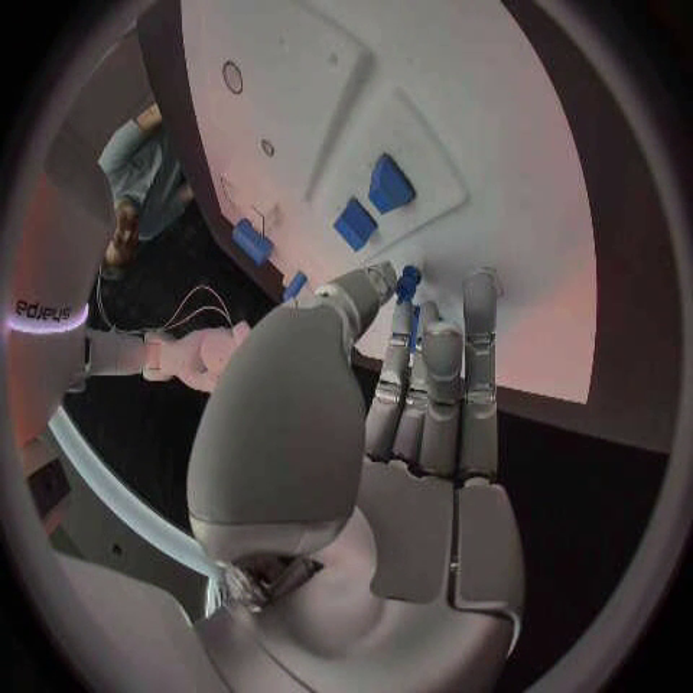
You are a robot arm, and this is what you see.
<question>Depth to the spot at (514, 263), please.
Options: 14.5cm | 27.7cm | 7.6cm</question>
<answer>7.6cm</answer>
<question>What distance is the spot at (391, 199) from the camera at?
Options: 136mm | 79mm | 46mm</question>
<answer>79mm</answer>
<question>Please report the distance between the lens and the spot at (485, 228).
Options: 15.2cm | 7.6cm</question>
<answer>7.6cm</answer>
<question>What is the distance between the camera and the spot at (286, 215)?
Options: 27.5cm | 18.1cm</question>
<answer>18.1cm</answer>
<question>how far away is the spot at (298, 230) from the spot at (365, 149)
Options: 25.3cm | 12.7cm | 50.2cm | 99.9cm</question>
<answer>12.7cm</answer>
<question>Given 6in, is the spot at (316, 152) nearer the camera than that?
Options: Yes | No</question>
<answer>Yes</answer>
